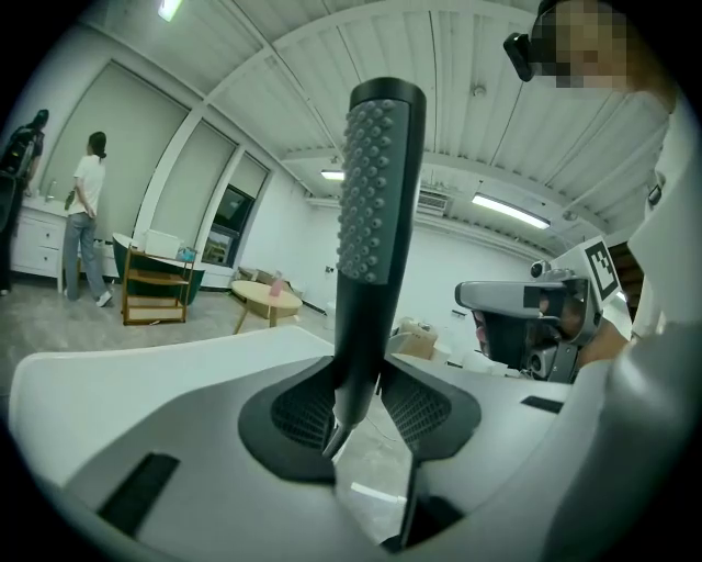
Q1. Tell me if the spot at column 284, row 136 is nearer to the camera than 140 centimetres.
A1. no

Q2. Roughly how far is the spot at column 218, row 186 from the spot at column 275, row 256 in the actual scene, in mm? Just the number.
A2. 1837

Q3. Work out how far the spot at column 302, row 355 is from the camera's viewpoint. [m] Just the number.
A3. 1.083

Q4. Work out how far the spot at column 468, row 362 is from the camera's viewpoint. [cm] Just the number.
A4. 246.0

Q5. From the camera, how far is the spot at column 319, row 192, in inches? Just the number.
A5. 153.2

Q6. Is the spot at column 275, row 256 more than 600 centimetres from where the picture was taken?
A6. no

